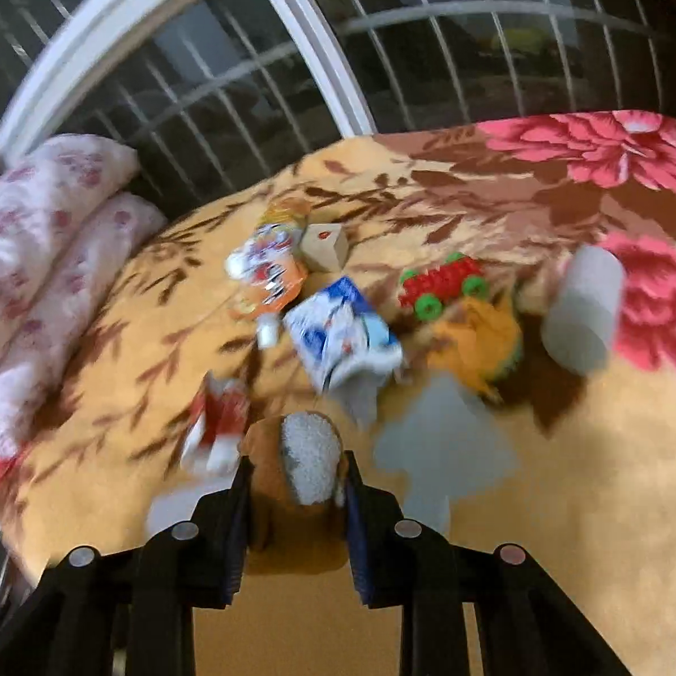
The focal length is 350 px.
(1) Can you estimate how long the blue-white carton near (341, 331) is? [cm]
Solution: 8.0 cm
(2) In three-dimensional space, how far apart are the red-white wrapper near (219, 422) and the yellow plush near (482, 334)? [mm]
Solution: 181 mm
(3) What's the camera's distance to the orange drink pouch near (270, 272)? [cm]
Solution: 28.6 cm
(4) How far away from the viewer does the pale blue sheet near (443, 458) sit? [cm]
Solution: 17.2 cm
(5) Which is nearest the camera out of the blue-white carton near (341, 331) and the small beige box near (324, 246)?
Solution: The blue-white carton
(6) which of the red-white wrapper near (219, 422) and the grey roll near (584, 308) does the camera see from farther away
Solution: The red-white wrapper
